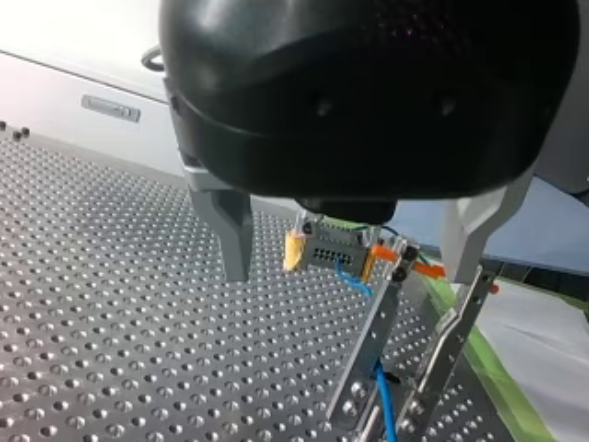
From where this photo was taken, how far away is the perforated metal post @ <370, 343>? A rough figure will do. around 17 centimetres
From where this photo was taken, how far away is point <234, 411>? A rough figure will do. around 33 centimetres
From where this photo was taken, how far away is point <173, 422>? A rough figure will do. around 31 centimetres
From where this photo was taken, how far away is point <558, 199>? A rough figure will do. around 121 centimetres
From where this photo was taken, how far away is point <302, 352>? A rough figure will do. around 42 centimetres
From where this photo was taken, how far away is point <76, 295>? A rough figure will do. around 40 centimetres
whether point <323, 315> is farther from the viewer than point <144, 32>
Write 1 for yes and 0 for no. 0
